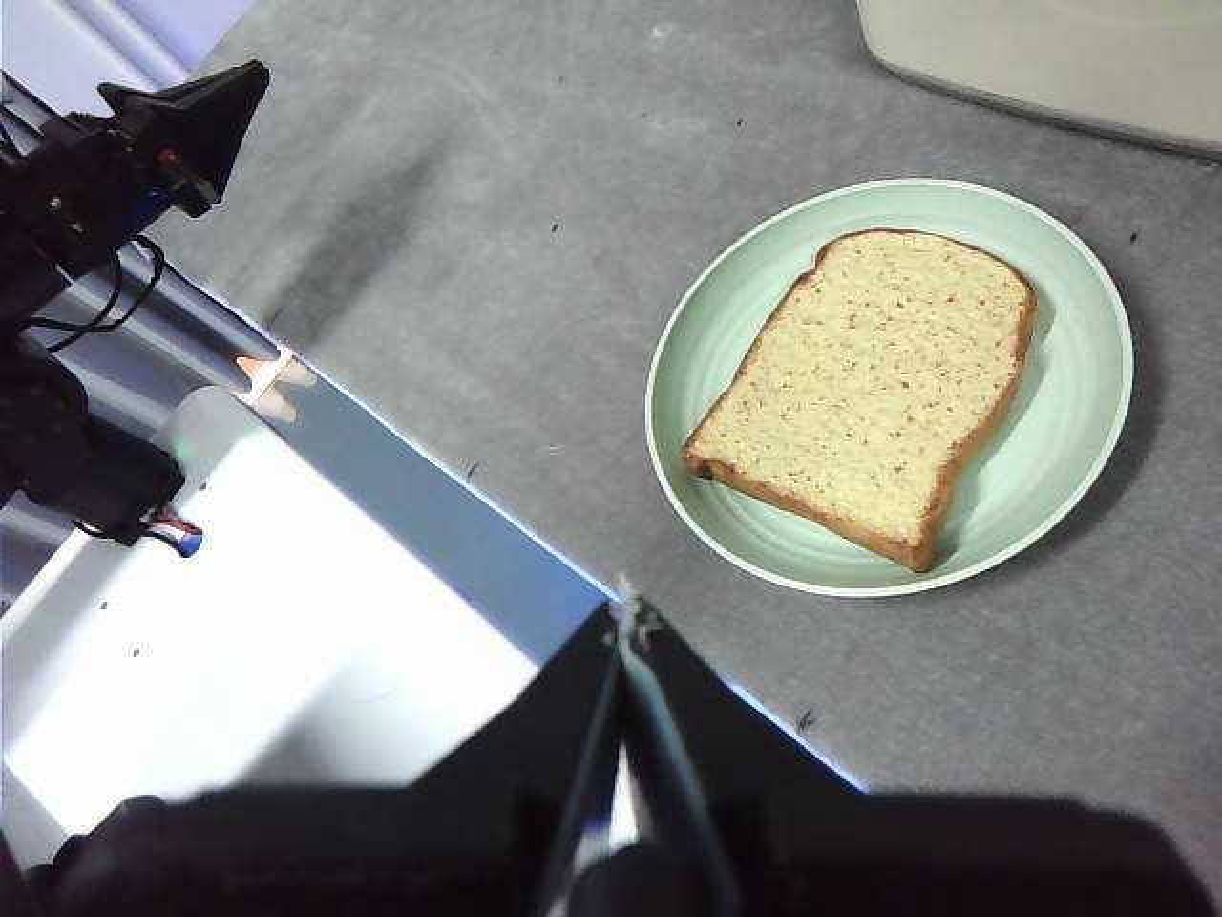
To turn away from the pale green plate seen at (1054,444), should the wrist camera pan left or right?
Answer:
Left
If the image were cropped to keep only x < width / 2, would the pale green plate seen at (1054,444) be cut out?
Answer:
Yes
